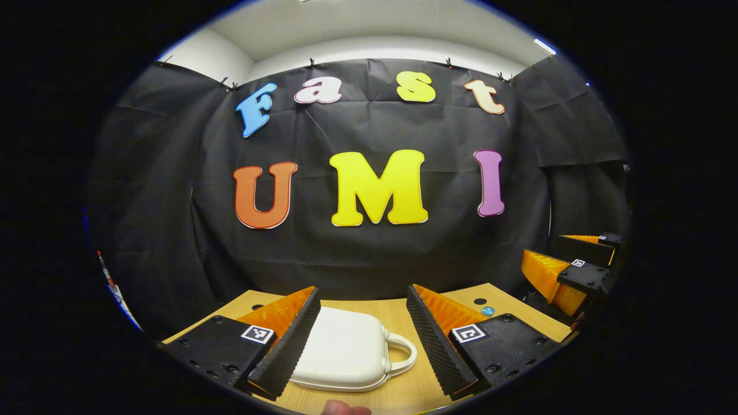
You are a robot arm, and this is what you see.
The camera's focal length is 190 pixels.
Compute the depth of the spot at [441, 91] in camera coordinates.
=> 25.1 in
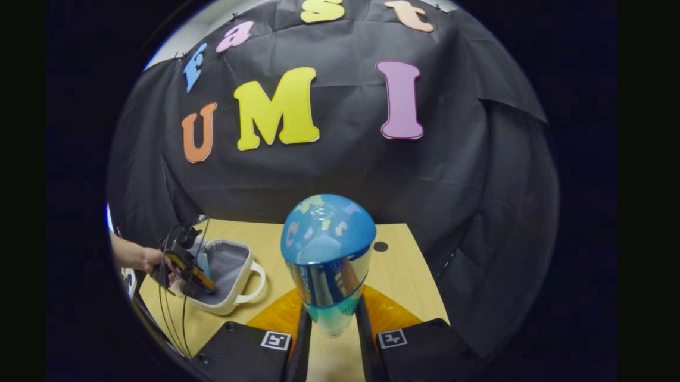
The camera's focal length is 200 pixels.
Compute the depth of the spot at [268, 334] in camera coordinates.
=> 2.3 in
